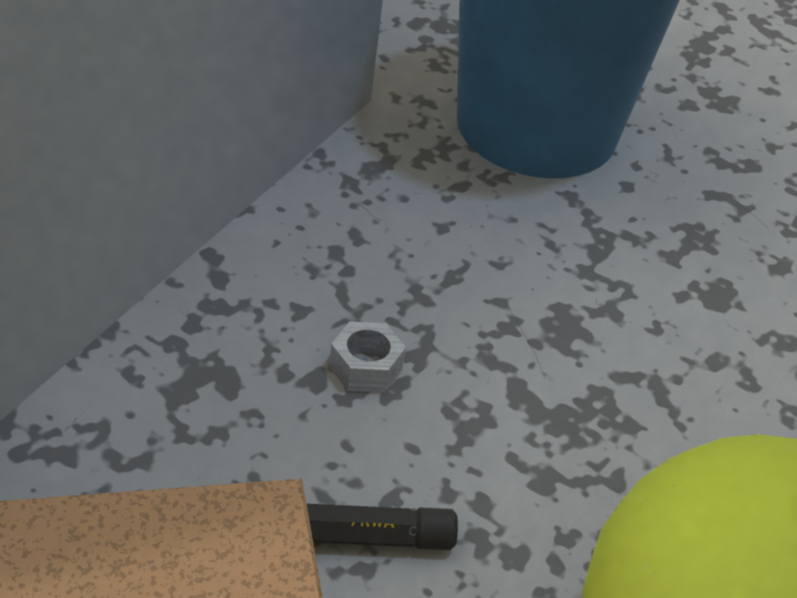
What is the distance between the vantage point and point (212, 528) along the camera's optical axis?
0.877ft

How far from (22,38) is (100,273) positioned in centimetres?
8.1

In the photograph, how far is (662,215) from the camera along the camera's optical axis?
1.413ft

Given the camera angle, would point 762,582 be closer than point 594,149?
Yes

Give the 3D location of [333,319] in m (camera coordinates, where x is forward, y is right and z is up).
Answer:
(0.385, -0.017, -0.005)

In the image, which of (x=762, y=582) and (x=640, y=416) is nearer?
(x=762, y=582)

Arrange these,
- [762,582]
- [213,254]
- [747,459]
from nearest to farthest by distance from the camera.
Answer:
[762,582], [747,459], [213,254]

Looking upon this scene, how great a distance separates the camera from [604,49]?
40.0cm

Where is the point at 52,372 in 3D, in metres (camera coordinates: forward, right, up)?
(0.360, -0.084, -0.018)

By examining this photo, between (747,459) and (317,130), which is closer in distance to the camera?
(747,459)

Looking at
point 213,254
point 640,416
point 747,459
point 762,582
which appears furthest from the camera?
point 213,254

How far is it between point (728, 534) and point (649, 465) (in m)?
0.094

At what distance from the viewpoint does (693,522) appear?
272mm

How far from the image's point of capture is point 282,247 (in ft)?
1.321

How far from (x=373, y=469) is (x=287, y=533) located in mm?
84

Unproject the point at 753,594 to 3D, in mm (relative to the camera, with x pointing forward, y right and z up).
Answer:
(260, 62, -52)

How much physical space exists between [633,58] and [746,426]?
4.17 inches

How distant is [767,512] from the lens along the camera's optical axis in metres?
0.269

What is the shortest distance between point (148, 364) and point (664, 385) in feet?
0.429

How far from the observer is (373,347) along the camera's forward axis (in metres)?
0.376

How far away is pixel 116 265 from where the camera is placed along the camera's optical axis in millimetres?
364

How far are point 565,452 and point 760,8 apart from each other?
0.742ft

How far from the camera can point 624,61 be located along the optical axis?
1.334ft
